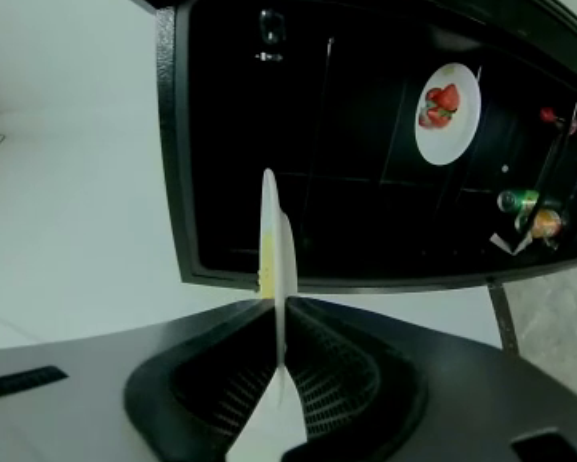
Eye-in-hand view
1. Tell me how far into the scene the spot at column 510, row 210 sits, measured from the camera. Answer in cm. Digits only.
46.6
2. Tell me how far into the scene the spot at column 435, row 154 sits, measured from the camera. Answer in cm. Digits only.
32.5
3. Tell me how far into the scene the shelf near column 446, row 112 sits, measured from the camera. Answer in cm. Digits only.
27.6
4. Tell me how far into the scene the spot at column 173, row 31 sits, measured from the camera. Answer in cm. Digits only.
15.4
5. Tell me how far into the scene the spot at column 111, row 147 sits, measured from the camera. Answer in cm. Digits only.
93.9
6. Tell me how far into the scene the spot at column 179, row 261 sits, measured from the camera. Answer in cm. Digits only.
31.6
